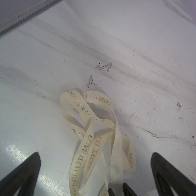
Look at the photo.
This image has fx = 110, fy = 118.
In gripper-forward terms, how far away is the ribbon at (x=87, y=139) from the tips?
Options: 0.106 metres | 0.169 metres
0.106 metres

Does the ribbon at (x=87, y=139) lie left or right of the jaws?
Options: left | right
left

